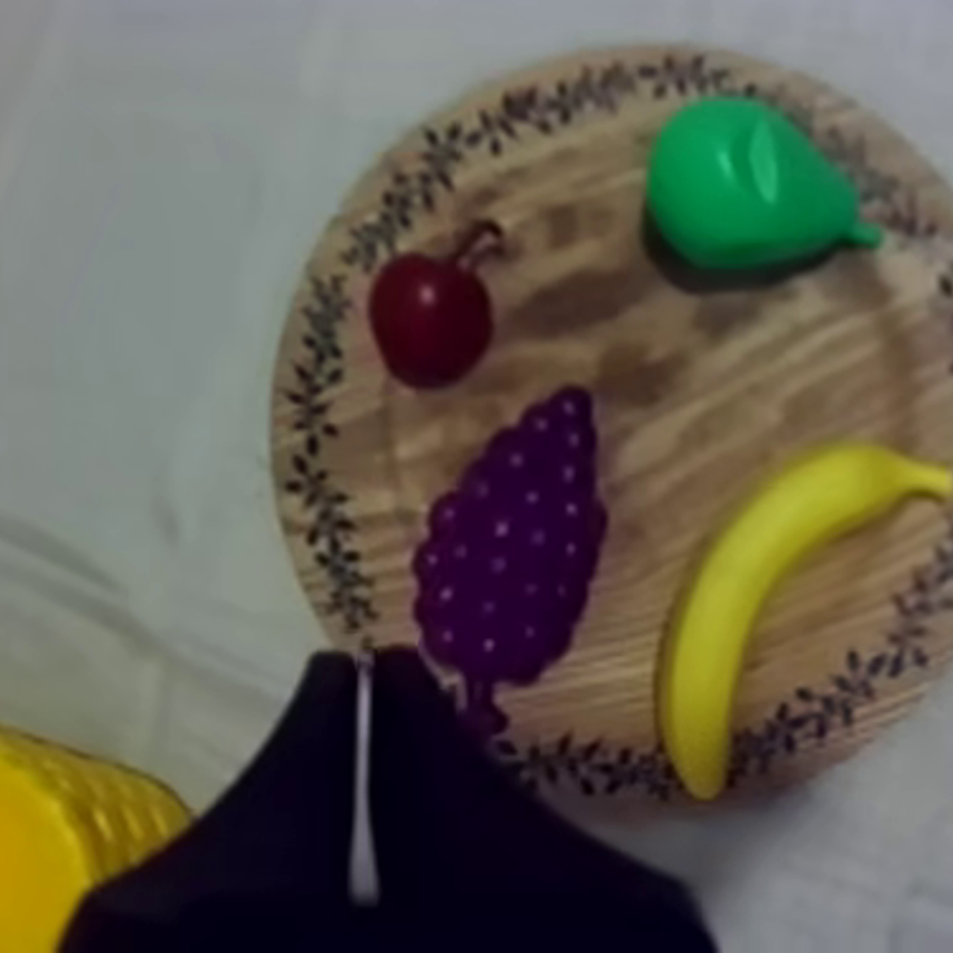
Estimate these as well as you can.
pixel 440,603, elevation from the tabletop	4.9 cm
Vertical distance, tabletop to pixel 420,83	0.0 cm
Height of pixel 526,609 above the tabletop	4.9 cm
